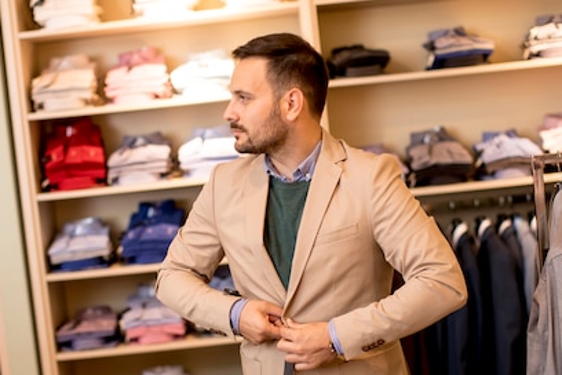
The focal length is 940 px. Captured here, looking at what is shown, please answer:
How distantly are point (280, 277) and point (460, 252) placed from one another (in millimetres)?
1709

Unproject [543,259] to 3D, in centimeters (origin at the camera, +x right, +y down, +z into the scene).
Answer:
(74, 20, 266)

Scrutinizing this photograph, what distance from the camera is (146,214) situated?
3.87 m

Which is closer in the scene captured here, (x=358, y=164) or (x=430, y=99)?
(x=358, y=164)

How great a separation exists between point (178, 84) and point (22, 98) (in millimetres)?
613

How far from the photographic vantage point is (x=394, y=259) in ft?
6.49

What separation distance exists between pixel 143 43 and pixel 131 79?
34 centimetres

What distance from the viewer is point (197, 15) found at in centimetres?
373

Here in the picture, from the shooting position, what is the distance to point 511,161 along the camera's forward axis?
12.5 ft

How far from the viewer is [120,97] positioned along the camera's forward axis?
381 cm

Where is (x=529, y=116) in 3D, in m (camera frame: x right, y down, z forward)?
(1.08, -0.31, 4.16)

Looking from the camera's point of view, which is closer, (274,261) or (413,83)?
(274,261)

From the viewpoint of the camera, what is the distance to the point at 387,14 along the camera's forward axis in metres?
4.10

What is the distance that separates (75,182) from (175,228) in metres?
0.44

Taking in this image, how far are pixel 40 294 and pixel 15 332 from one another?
0.59 feet

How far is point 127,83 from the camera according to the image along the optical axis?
3807 mm

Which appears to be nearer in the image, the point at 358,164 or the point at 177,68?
the point at 358,164

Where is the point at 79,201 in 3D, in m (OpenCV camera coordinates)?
(-0.88, 0.06, 4.07)

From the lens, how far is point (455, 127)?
4133 millimetres

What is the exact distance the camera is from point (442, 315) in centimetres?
192

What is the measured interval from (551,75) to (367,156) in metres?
2.34
